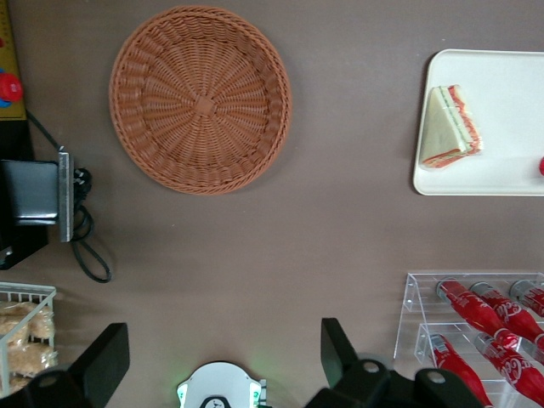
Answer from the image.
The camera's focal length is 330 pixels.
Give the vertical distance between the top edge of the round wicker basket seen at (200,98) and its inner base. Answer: 4.5 cm
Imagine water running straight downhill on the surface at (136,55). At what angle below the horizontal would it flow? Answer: 57 deg
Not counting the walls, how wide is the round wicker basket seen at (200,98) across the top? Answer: 27.7 cm
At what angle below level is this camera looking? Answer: 75 deg
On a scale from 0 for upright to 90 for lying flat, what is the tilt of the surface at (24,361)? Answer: 76 deg
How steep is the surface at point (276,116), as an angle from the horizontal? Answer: 52 deg
